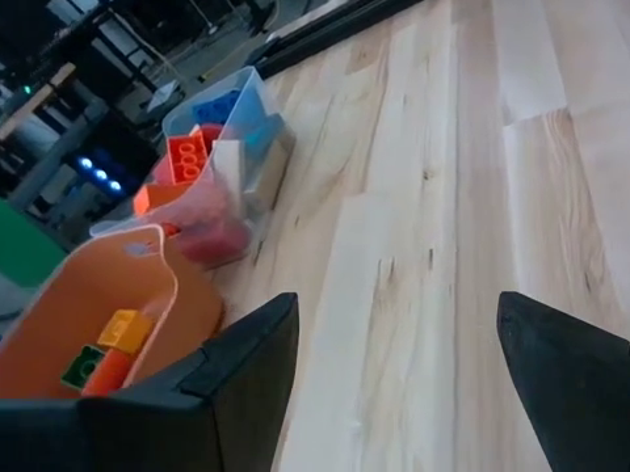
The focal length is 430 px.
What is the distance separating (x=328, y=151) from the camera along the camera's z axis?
41.2 cm

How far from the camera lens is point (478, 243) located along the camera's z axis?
0.244 m

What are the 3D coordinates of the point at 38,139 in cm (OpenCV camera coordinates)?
(-216.7, -76.1, 357.1)

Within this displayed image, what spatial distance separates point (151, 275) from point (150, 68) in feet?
15.075

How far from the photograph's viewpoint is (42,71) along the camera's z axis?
3.477 meters

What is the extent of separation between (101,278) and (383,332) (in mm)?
269

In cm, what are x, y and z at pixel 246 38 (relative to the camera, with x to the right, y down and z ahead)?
(-64.2, -187.2, 411.2)

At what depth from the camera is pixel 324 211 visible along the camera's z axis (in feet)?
1.162

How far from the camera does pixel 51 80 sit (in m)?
3.315

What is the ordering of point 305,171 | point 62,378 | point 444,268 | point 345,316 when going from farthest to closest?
point 305,171 → point 62,378 → point 345,316 → point 444,268

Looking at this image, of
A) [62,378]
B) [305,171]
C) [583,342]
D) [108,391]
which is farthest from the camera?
[305,171]

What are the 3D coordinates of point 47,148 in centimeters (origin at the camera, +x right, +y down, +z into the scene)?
(-203.7, -66.9, 346.6)

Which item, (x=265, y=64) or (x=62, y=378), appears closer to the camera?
(x=62, y=378)

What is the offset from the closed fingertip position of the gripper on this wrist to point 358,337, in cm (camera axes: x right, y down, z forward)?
(0.5, 4.1, 14.5)

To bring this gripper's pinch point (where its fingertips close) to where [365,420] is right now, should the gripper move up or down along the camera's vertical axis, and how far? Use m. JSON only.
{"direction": "down", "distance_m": 0.076}

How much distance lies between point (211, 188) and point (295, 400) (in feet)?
0.626

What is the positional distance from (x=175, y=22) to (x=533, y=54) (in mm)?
4934

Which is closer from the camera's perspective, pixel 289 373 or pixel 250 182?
pixel 289 373

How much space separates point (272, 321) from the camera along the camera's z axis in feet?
0.288

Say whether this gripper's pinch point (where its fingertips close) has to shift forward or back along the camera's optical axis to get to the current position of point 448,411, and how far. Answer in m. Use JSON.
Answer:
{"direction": "forward", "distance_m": 0.088}

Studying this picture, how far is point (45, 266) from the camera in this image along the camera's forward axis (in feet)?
10.298

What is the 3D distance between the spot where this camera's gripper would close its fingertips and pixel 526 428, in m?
0.112

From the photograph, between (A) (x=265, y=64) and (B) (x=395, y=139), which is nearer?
(B) (x=395, y=139)

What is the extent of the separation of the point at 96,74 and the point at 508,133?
13.794 feet

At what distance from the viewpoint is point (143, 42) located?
4.335m

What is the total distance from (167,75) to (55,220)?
1.856 metres

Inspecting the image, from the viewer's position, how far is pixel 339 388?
0.786 ft
